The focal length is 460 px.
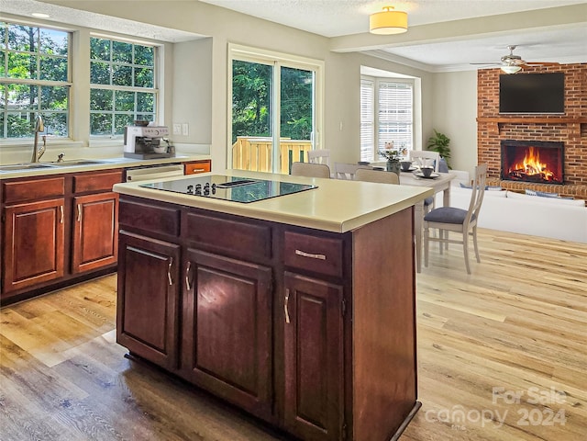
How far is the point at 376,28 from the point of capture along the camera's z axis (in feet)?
14.1

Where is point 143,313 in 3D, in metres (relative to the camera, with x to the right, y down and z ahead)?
(-0.75, 0.47, 2.28)

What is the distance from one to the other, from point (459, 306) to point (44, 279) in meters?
3.02

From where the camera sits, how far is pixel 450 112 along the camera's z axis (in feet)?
30.8

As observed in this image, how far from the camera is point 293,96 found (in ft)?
18.9

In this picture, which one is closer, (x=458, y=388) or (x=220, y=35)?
(x=458, y=388)

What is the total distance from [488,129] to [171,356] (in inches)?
333

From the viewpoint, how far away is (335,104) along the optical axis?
20.6 feet

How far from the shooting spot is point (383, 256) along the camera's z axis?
1.75 metres

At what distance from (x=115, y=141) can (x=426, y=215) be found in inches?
122

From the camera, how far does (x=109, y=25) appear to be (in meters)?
4.04

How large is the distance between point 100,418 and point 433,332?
190 cm

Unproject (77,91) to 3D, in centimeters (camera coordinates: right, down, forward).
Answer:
(-197, -118, 416)

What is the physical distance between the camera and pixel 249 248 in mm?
1795

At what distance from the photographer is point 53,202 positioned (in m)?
3.35

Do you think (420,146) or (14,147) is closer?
(14,147)

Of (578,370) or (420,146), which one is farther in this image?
(420,146)

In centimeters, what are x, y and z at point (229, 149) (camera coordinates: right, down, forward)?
(-69, -77, 491)

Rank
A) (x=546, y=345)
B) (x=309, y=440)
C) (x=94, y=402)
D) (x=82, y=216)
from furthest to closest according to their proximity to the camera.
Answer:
1. (x=82, y=216)
2. (x=546, y=345)
3. (x=94, y=402)
4. (x=309, y=440)

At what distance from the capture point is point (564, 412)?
2008 mm

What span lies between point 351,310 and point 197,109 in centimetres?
375

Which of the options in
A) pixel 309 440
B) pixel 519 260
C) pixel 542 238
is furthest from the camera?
pixel 542 238

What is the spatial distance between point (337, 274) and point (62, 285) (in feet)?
9.16
